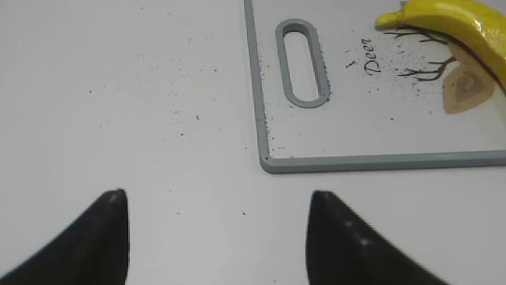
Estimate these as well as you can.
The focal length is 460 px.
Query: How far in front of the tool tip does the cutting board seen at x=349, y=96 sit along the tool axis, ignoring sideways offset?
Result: Close to 28.0 cm.
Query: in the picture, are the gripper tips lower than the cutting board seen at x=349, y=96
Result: Yes.
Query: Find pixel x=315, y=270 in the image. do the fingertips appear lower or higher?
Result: In the image, the fingertips appear higher than pixel x=315, y=270.
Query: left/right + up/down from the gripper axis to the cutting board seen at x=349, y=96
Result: The gripper should go 11.9 cm to the right and 6.2 cm down.
